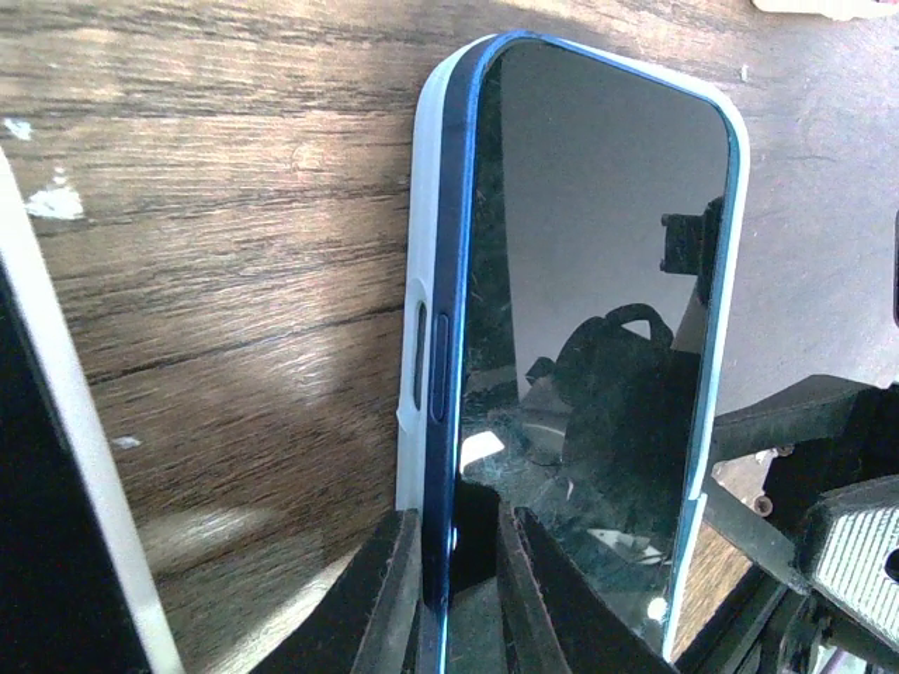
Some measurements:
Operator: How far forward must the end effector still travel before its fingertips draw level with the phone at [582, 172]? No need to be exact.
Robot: 1 inch ahead.
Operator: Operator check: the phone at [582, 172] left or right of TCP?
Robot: right
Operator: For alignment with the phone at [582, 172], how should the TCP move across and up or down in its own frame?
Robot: It's 0.021 m right and 0.058 m up in the gripper's frame.
